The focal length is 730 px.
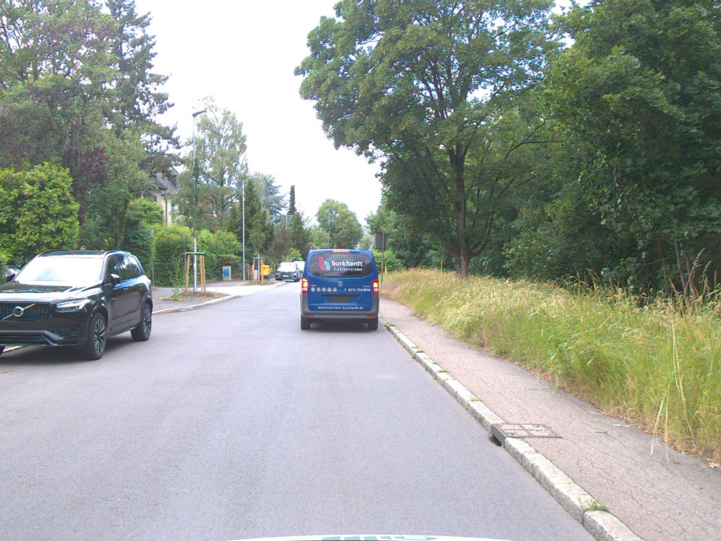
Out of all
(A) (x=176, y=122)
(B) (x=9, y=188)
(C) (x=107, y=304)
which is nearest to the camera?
(C) (x=107, y=304)

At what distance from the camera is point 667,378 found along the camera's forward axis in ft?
22.4

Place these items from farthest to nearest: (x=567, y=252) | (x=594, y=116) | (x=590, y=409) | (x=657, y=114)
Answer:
1. (x=567, y=252)
2. (x=594, y=116)
3. (x=657, y=114)
4. (x=590, y=409)

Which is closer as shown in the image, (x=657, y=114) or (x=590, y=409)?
(x=590, y=409)

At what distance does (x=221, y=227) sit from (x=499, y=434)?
58854 millimetres

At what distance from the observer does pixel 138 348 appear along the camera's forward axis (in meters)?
13.3

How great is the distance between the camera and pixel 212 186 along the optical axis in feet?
219

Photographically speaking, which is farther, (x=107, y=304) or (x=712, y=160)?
(x=712, y=160)

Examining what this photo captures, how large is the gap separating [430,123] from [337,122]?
6213 mm

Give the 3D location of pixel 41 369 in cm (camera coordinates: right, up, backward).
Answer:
(-474, -140, -1070)

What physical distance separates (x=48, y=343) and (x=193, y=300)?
17.6 meters

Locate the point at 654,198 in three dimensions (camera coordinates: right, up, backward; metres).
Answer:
(6.94, 1.62, -17.37)

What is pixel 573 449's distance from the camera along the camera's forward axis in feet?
18.9

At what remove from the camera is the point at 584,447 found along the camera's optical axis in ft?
19.3

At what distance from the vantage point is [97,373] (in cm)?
1032

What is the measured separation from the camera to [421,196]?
123 feet

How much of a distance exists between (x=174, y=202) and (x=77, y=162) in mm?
44053

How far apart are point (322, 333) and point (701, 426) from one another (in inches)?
431

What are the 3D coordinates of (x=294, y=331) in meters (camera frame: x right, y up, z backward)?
(-1.55, -1.35, -16.95)

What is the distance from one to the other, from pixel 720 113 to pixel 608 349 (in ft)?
36.4

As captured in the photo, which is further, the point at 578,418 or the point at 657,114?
the point at 657,114

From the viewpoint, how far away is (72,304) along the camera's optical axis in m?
11.1

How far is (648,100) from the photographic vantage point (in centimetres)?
1577
